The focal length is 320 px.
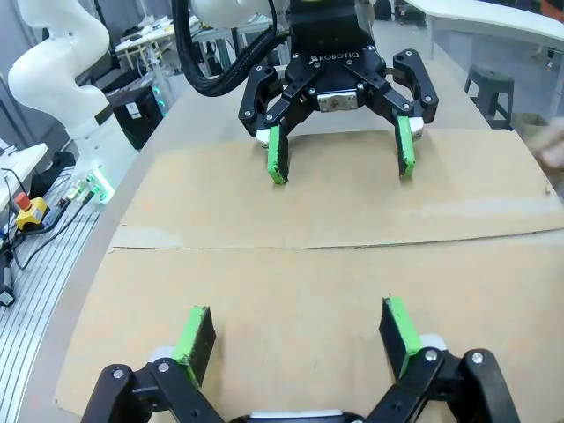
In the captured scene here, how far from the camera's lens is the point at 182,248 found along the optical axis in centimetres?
18.7

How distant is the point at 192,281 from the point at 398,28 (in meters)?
4.175

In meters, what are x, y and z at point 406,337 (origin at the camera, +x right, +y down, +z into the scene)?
(0.045, 0.043, 0.104)

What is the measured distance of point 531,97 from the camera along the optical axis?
180.8 centimetres

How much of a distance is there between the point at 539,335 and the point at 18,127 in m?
4.320

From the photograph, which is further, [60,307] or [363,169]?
[60,307]

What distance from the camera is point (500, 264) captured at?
0.469 feet

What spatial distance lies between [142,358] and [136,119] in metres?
2.106

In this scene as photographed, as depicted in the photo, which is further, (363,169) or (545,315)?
(363,169)

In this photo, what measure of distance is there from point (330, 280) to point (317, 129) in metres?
0.342

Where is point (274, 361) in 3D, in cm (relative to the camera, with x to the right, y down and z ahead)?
(-0.4, 6.4, 13.3)

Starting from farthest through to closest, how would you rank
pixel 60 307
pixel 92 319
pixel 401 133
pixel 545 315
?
pixel 60 307
pixel 401 133
pixel 92 319
pixel 545 315

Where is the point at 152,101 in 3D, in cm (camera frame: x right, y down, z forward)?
(-91.5, -81.6, 199.3)

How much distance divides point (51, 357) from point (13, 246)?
22.92 inches

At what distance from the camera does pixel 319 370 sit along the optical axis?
127mm

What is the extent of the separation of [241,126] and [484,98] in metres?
1.768

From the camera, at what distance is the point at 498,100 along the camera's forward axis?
1.664 m

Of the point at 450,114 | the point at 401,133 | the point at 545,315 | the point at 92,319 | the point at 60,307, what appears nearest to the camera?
the point at 545,315

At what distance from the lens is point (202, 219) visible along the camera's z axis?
0.201m

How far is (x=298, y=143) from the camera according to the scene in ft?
0.871

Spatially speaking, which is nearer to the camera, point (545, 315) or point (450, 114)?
point (545, 315)

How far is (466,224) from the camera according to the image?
0.164 m

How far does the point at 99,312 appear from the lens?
162 millimetres
